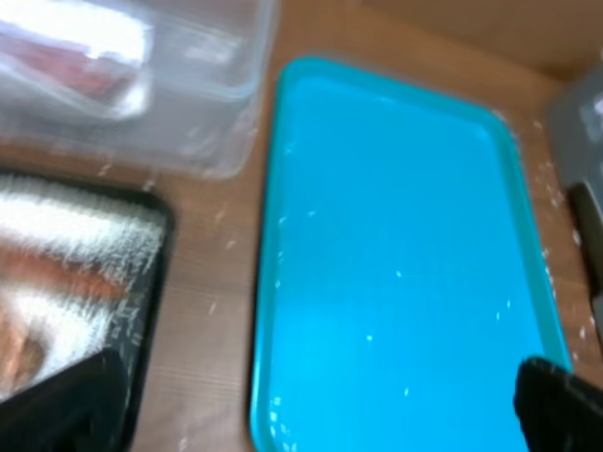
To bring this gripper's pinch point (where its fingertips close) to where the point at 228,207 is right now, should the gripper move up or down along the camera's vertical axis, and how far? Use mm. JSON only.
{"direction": "up", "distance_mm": 50}

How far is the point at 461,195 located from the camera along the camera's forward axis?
44.8cm

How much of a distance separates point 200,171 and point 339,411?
228 millimetres

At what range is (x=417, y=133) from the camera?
18.51 inches

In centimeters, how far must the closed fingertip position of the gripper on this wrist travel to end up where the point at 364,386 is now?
24.6

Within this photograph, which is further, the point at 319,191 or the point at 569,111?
the point at 569,111

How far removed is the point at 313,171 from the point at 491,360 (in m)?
0.243

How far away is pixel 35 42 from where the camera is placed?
0.307 metres

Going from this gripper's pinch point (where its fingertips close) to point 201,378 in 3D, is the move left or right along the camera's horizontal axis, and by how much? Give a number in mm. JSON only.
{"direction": "left", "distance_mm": 74}

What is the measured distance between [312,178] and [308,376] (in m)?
0.181

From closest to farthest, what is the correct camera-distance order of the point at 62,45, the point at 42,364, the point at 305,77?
the point at 42,364 < the point at 62,45 < the point at 305,77

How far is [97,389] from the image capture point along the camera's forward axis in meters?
0.085

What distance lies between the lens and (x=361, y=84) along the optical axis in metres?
0.473

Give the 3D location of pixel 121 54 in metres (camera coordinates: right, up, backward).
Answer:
(-0.151, 0.144, -0.349)

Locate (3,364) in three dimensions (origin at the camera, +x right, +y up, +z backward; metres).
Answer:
(-0.183, -0.085, -0.259)

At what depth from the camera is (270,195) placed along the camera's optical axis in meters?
0.363

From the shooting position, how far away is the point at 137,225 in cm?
32.2

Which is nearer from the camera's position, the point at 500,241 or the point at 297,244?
the point at 297,244

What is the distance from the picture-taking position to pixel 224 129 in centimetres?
33.6

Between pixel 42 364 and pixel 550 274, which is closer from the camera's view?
pixel 42 364

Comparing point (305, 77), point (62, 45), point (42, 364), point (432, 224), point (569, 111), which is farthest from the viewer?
point (569, 111)

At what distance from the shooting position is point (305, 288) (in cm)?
34.2

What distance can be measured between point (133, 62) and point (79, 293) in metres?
0.194

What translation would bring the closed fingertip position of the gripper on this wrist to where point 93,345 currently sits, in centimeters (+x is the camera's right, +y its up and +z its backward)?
(-14.2, -4.6, -18.2)

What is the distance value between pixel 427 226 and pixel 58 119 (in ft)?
1.115

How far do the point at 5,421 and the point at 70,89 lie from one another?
0.295 meters

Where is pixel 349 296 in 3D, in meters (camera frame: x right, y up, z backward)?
(0.042, -0.061, -0.350)
